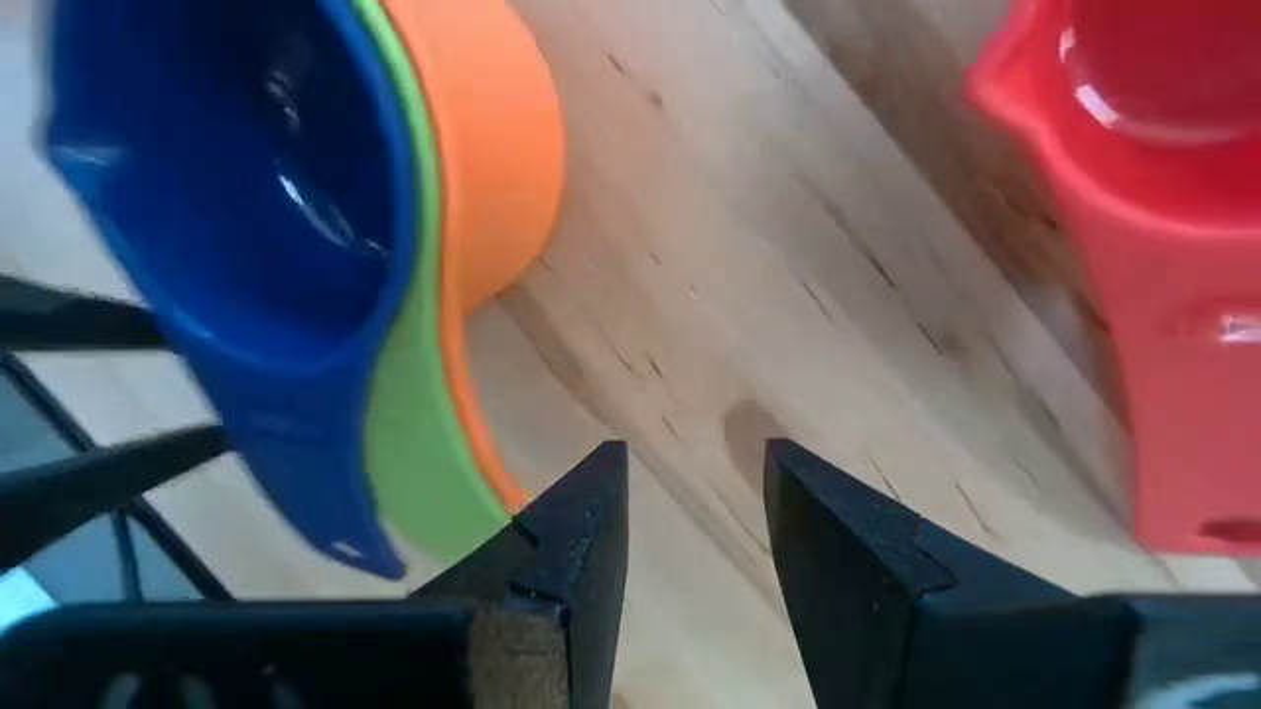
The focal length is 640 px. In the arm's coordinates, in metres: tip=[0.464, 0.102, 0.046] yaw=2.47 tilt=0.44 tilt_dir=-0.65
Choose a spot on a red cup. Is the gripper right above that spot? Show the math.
Red cup: pixel (1145, 146)
Spot straight below the gripper: (777, 372)
Error right in the image ~ 0.058 m
Error up in the image ~ 0.052 m
Image right, in the arm's axes = (cos(yaw), sin(yaw)) = (cos(2.47), sin(2.47)) = (-0.783, 0.622)
Image up, in the arm's axes = (-sin(yaw), cos(yaw)) = (-0.622, -0.783)
Move = error right * image right + error up * image up = 0.058 * (-0.783, 0.622) + 0.052 * (-0.622, -0.783) = (-0.078, -0.005) m
New position = tip + move = (0.464, 0.102) + (-0.078, -0.005) = (0.386, 0.097) m
Distance to move = sqrt((-0.078)**2 + (-0.005)**2) = 0.078 m
Lined up (within 0.02 m)? 0.078 >= 0.02, so no
